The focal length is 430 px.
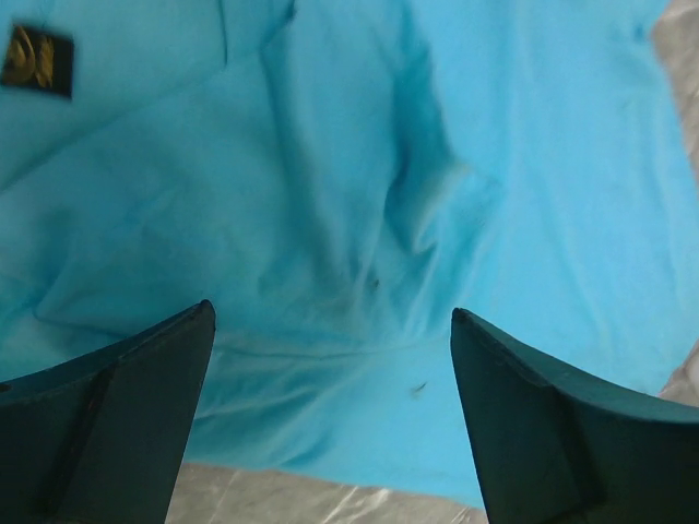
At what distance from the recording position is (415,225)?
0.207 meters

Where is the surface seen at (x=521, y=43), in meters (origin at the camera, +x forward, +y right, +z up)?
(0.204, 0.084, 0.107)

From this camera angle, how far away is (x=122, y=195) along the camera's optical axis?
138 mm

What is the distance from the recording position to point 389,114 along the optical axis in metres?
0.179

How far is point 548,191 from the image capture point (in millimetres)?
253

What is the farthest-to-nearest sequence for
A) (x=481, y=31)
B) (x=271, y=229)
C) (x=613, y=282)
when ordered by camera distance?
1. (x=613, y=282)
2. (x=481, y=31)
3. (x=271, y=229)

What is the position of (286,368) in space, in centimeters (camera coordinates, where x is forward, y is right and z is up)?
(19.6, -2.8, -4.8)

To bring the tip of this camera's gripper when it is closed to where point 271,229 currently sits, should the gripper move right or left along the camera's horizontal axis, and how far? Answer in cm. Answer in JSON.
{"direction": "left", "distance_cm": 2.4}

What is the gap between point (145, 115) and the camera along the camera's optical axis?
0.134 metres

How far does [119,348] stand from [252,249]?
7.3 centimetres

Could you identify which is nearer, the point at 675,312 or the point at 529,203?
the point at 529,203

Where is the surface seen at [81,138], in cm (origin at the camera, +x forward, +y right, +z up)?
(12.7, -8.0, 3.8)

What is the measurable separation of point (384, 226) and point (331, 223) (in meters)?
0.029

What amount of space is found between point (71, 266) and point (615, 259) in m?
0.350

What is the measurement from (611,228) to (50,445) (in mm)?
341

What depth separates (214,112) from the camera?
0.144m

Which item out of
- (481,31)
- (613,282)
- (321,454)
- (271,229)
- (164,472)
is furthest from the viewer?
(613,282)

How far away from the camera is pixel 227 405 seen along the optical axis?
186 millimetres

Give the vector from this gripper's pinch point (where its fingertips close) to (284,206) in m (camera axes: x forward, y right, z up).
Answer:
(0.020, -0.019, 0.041)

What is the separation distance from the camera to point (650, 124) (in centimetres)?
28.7

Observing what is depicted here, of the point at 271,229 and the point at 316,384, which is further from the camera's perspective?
the point at 316,384

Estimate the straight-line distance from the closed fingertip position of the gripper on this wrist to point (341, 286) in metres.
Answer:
0.048

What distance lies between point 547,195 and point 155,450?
0.789ft

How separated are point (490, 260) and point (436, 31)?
0.126 metres

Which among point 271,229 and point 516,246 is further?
point 516,246

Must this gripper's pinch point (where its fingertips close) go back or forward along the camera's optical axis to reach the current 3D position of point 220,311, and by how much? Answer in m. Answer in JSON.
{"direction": "forward", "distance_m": 0.020}

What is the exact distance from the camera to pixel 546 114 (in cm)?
23.0
